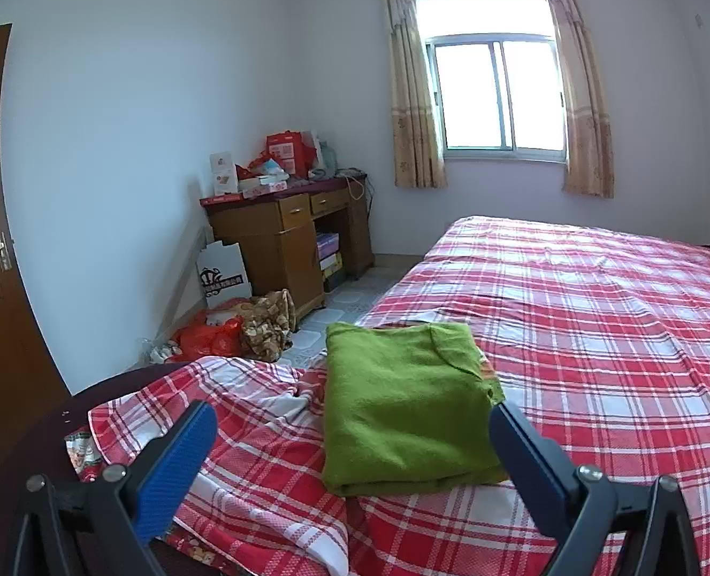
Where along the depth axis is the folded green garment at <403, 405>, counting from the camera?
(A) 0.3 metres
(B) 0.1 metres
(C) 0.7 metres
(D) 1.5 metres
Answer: A
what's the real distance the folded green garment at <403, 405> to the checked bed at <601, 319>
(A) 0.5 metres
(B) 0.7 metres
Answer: A
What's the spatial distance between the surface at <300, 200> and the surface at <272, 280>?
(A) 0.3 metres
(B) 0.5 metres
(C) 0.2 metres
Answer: B
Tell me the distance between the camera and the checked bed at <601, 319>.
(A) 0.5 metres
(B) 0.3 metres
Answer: A
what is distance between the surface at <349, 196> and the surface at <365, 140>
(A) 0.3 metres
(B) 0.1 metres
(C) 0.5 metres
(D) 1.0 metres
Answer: C
